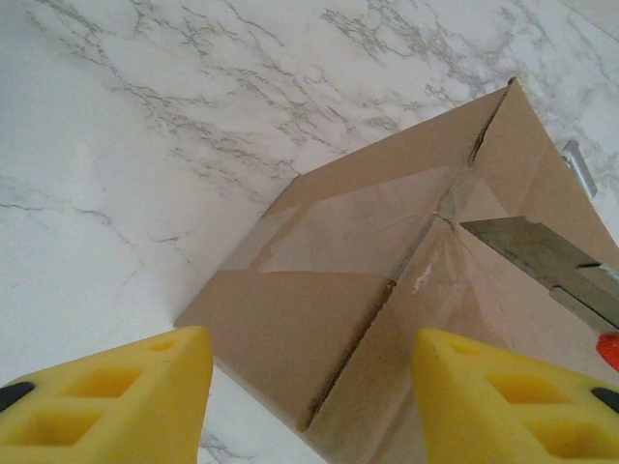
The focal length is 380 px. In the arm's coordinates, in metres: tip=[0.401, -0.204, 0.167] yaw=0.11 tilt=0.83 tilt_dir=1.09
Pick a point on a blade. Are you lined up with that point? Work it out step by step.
Blade: at (527, 246)
Going straight down, the gripper lands at: (312, 348)
Offset right in the picture ~ 0.042 m
Offset up in the picture ~ 0.026 m
Picture right, in the arm's axes = (cos(yaw), sin(yaw)) = (cos(0.11), sin(0.11)) = (0.994, 0.110)
Picture up, in the arm's axes = (-sin(yaw), cos(yaw)) = (-0.110, 0.994)
Move = offset right * picture right + offset up * picture up = 0.042 * (0.994, 0.110) + 0.026 * (-0.110, 0.994) = (0.039, 0.030) m
Goal = tip + move = (0.401, -0.204) + (0.039, 0.030) = (0.440, -0.174) m
Length of the move = sqrt(0.039**2 + 0.030**2) = 0.049 m
Lined up (within 0.02 m)? 0.049 >= 0.02, so no
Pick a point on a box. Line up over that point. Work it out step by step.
Box: at (319, 329)
Going straight down, the gripper lands at: (312, 348)
Offset right in the picture ~ 0.006 m
Offset up in the picture ~ 0.004 m
Picture right, in the arm's axes = (cos(yaw), sin(yaw)) = (cos(0.11), sin(0.11)) = (0.994, 0.110)
Picture up, in the arm's axes = (-sin(yaw), cos(yaw)) = (-0.110, 0.994)
Move = offset right * picture right + offset up * picture up = 0.006 * (0.994, 0.110) + 0.004 * (-0.110, 0.994) = (0.006, 0.005) m
Goal = tip + move = (0.401, -0.204) + (0.006, 0.005) = (0.407, -0.199) m
Length of the move = sqrt(0.006**2 + 0.005**2) = 0.008 m
Lined up before moving (within 0.02 m)? 0.008 < 0.02, so yes
